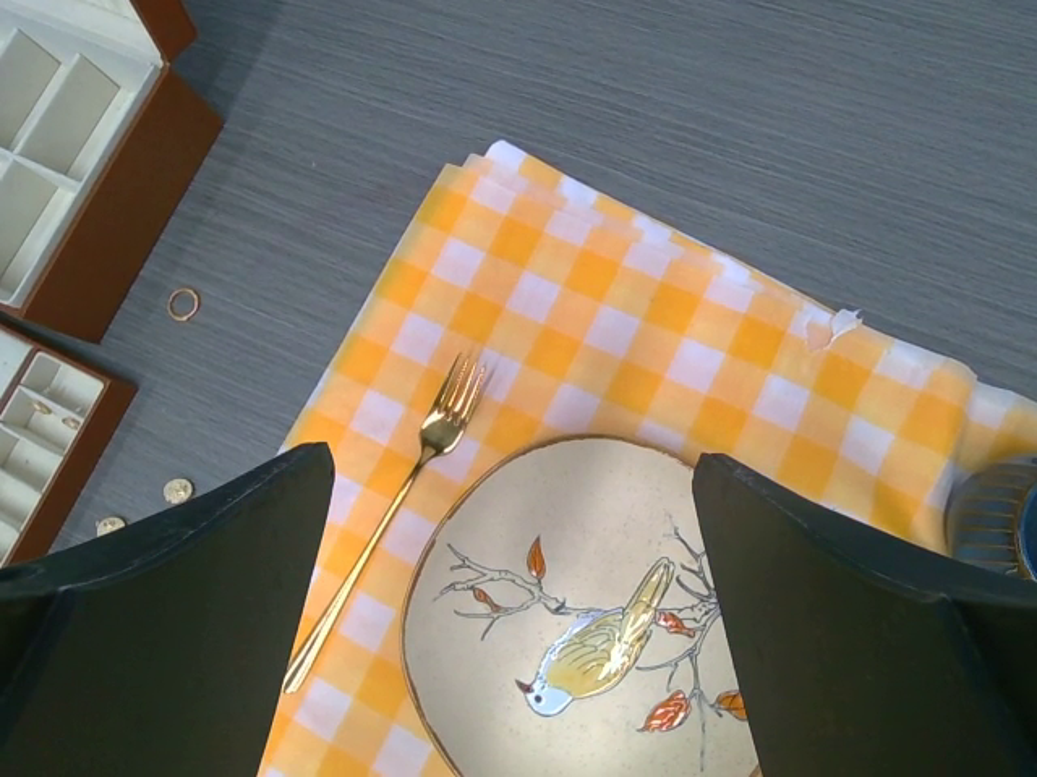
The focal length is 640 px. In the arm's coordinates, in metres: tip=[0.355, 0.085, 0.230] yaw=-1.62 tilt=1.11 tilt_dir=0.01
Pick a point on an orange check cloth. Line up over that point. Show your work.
Orange check cloth: pixel (613, 324)
Where the gripper would land: (556, 507)
Error right in the image ≈ 0.033 m
Error up in the image ≈ 0.104 m
Image right, in the arm's axes = (cos(yaw), sin(yaw)) = (cos(-1.62), sin(-1.62)) = (-0.049, -0.999)
Image up, in the arm's axes = (-sin(yaw), cos(yaw)) = (0.999, -0.049)
Move = error right × image right + error up × image up = 0.033 × (-0.049, -0.999) + 0.104 × (0.999, -0.049) = (0.102, -0.038) m
Goal = tip + move = (0.355, 0.085) + (0.102, -0.038) = (0.457, 0.047) m
Distance to move = √(0.102² + (-0.038)²) = 0.109 m
Lined up already (within 0.02 m)? 0.109 ≥ 0.02, so no
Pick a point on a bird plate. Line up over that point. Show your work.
Bird plate: pixel (567, 643)
Where the gripper would land: (556, 507)
Error right in the image ≈ 0.005 m
Error up in the image ≈ -0.070 m
Image right, in the arm's axes = (cos(yaw), sin(yaw)) = (cos(-1.62), sin(-1.62)) = (-0.049, -0.999)
Image up, in the arm's axes = (-sin(yaw), cos(yaw)) = (0.999, -0.049)
Move = error right × image right + error up × image up = 0.005 × (-0.049, -0.999) + (-0.070) × (0.999, -0.049) = (-0.070, -0.002) m
Goal = tip + move = (0.355, 0.085) + (-0.070, -0.002) = (0.285, 0.083) m
Distance to move = √((-0.070)² + (-0.002)²) = 0.070 m
Lined up already (within 0.02 m)? 0.070 ≥ 0.02, so no
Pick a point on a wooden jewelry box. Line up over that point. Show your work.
Wooden jewelry box: pixel (132, 128)
Where the gripper would land: (556, 507)
Error right in the image ≈ -0.249 m
Error up in the image ≈ 0.217 m
Image right, in the arm's axes = (cos(yaw), sin(yaw)) = (cos(-1.62), sin(-1.62)) = (-0.049, -0.999)
Image up, in the arm's axes = (-sin(yaw), cos(yaw)) = (0.999, -0.049)
Move = error right × image right + error up × image up = -0.249 × (-0.049, -0.999) + 0.217 × (0.999, -0.049) = (0.229, 0.238) m
Goal = tip + move = (0.355, 0.085) + (0.229, 0.238) = (0.584, 0.323) m
Distance to move = √(0.229² + 0.238²) = 0.330 m
Lined up already (within 0.02 m)? 0.330 ≥ 0.02, so no
